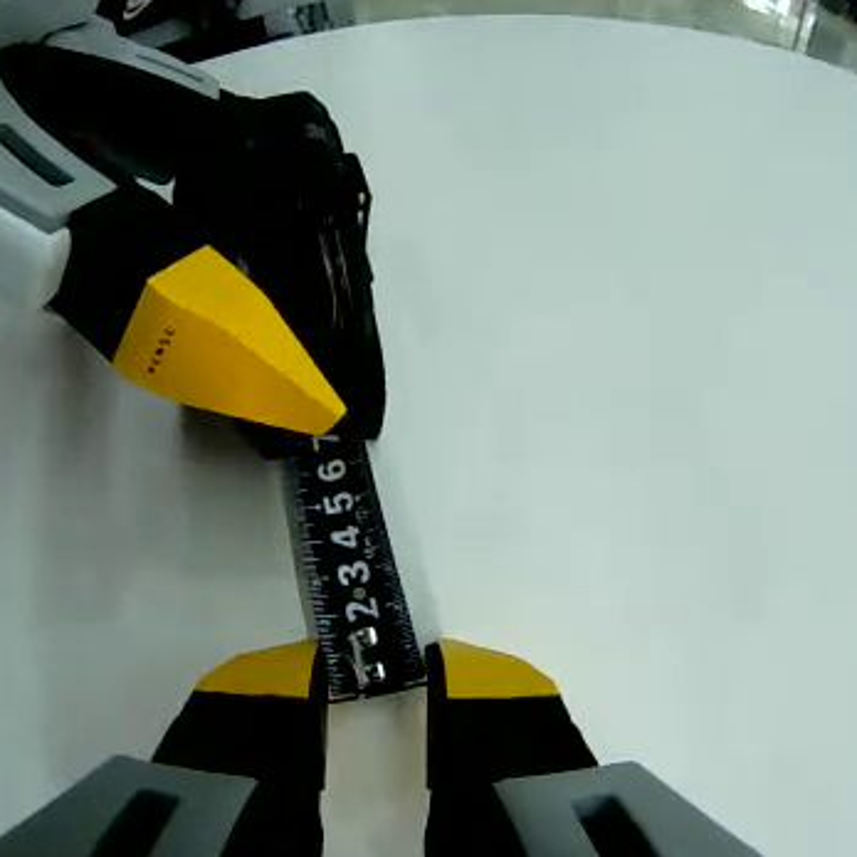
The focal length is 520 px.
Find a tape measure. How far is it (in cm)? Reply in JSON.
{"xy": [359, 608], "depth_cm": 11.2}
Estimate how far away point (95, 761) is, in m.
0.108
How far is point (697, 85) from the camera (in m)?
0.287
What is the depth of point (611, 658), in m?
0.117
